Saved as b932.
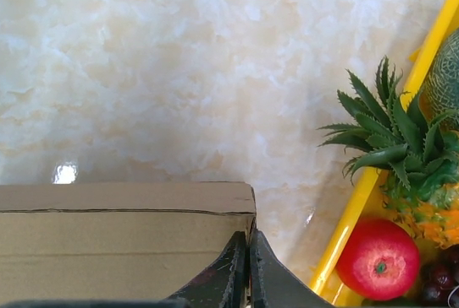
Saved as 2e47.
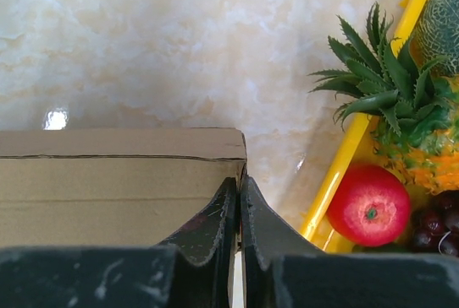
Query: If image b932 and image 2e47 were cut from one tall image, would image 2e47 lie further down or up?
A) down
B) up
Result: A
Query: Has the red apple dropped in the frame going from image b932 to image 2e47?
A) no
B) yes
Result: A
